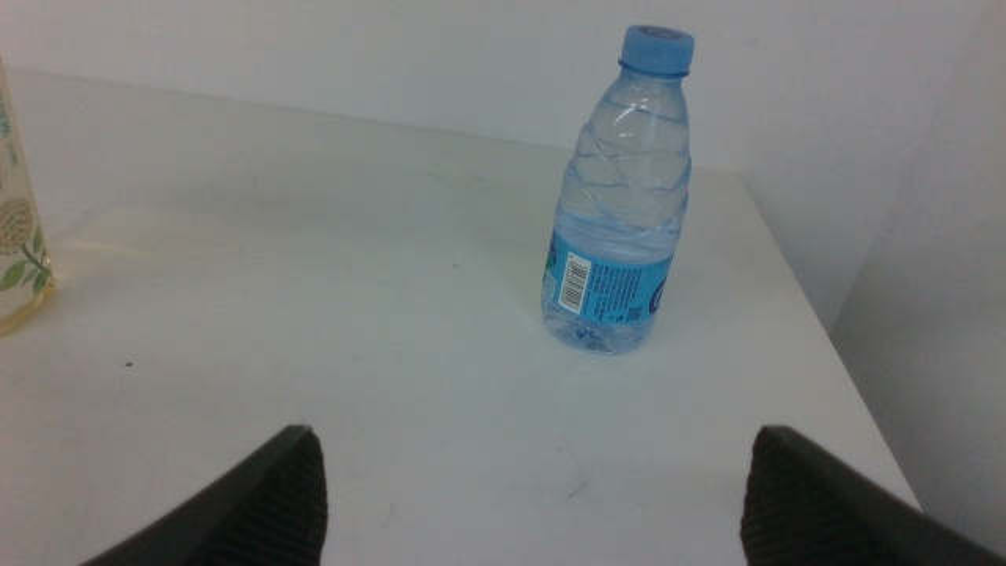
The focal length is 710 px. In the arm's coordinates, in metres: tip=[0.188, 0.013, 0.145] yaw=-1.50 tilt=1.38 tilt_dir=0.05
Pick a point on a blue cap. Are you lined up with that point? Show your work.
Blue cap: at (657, 47)
Going straight down, the gripper lands: below the image
Gap right in the image ≈ 0.056 m
Gap up in the image ≈ 0.230 m
Image right, in the arm's axes = (cos(yaw), sin(yaw)) = (cos(-1.50), sin(-1.50)) = (0.071, -0.997)
Image up, in the arm's axes = (-sin(yaw), cos(yaw)) = (0.997, 0.071)
Move = gap right × image right + gap up × image up = 0.056 × (0.071, -0.997) + 0.230 × (0.997, 0.071) = (0.233, -0.040) m
New position = tip + move = (0.188, 0.013) + (0.233, -0.040) = (0.421, -0.027) m
Distance to move = √(0.233² + (-0.040)²) = 0.236 m
Lined up (within 0.02 m)? 0.236 ≥ 0.02, so no
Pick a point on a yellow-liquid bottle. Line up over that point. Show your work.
Yellow-liquid bottle: at (25, 272)
Going straight down, the gripper lands: below the image
Gap right in the image ≈ -0.226 m
Gap up in the image ≈ 0.212 m
Image right, in the arm's axes = (cos(yaw), sin(yaw)) = (cos(-1.50), sin(-1.50)) = (0.071, -0.997)
Image up, in the arm's axes = (-sin(yaw), cos(yaw)) = (0.997, 0.071)
Move = gap right × image right + gap up × image up = -0.226 × (0.071, -0.997) + 0.212 × (0.997, 0.071) = (0.195, 0.240) m
New position = tip + move = (0.188, 0.013) + (0.195, 0.240) = (0.383, 0.253) m
Distance to move = √(0.195² + 0.240²) = 0.309 m
Lined up before the move (within 0.02 m)? 0.309 ≥ 0.02, so no
